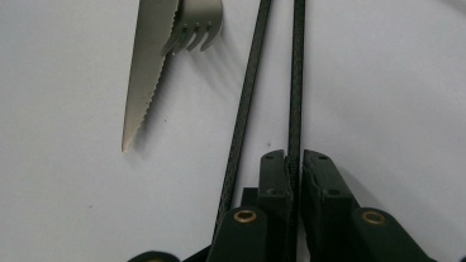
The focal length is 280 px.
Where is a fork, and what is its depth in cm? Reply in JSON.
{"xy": [199, 14], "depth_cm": 13.2}
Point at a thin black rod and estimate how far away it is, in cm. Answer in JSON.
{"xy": [246, 98], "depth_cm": 12.0}
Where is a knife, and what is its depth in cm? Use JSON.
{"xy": [156, 13], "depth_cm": 12.9}
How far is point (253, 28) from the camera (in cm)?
13.2
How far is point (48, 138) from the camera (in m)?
0.120
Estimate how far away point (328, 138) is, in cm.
11.4
